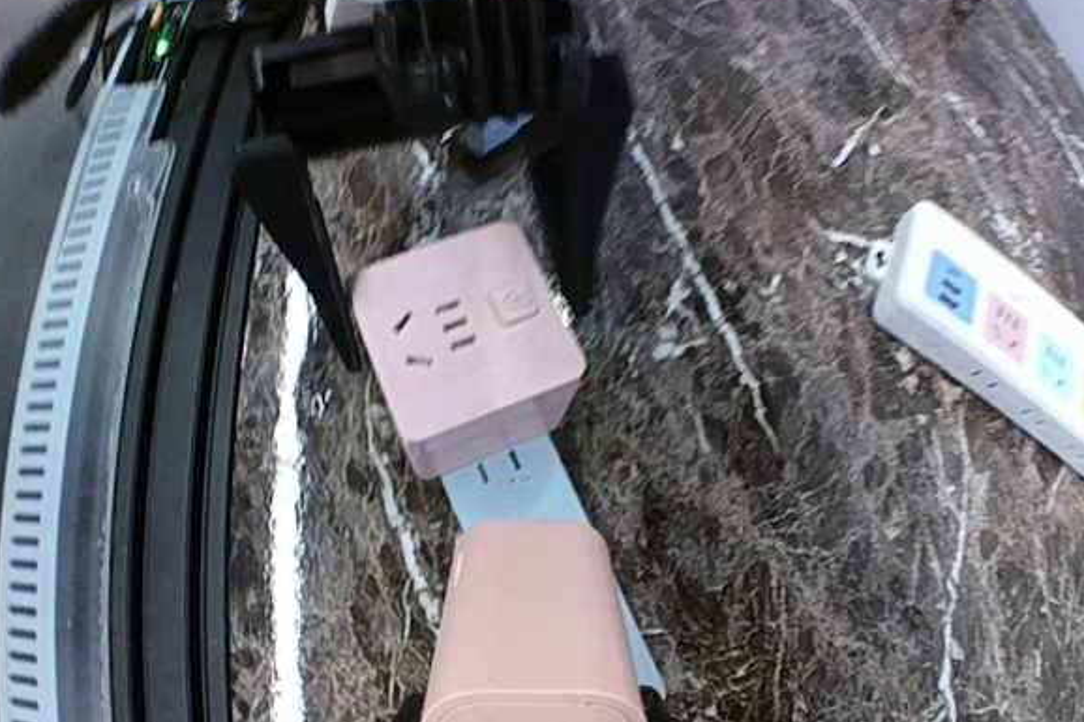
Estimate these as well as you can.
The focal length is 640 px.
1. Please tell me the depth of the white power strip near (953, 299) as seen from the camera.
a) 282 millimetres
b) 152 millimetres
a
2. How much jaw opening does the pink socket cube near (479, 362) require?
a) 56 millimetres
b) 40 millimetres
a
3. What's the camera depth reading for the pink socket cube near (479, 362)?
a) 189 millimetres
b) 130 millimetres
a
